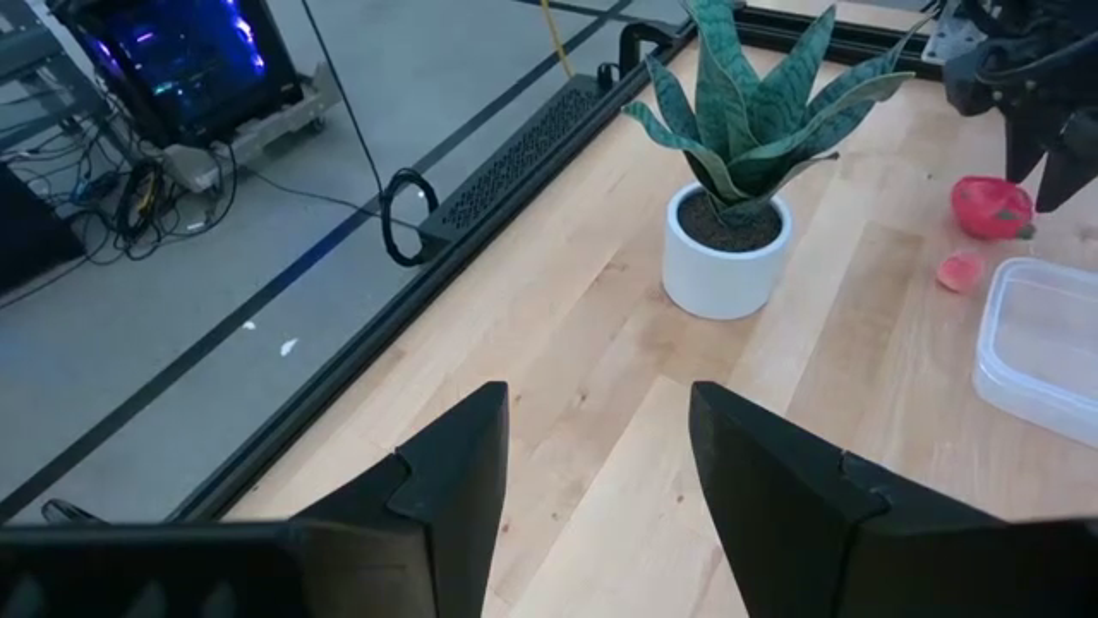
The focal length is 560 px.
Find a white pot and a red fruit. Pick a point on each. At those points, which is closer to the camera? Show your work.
White pot: at (717, 282), depth: about 42.5 cm
Red fruit: at (989, 199), depth: about 47.4 cm
Compare the depths: 42.5 < 47.4
Closer to the camera: white pot
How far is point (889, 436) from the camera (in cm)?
38.3
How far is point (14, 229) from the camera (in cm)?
193.5
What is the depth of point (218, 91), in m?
2.138
